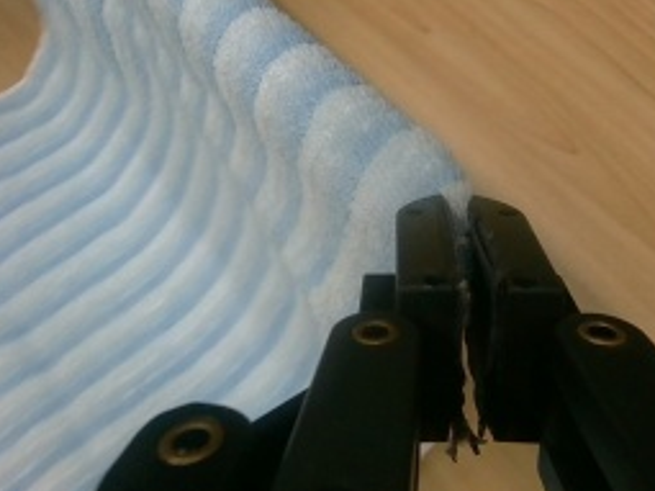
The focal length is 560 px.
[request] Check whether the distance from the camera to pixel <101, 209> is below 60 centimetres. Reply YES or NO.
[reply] YES
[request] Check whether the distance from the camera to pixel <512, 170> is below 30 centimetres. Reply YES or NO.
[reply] YES
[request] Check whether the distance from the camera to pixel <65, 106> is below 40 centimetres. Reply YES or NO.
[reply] YES
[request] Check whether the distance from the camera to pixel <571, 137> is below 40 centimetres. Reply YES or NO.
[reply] YES
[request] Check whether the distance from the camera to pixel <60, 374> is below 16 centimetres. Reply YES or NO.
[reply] NO
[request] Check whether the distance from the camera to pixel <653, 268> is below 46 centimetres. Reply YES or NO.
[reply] YES
